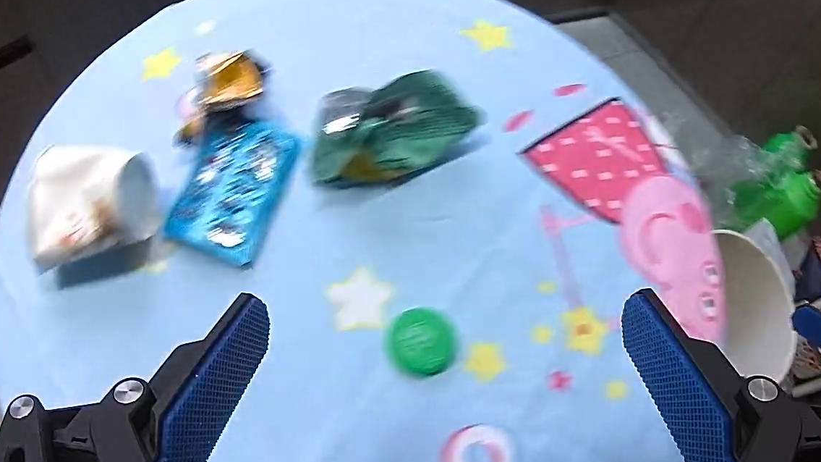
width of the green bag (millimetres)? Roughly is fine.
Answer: 58
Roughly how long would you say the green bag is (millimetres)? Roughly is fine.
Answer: 107
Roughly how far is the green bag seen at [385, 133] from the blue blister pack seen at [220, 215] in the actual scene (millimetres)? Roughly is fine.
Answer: 114
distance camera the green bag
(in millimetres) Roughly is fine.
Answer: 272
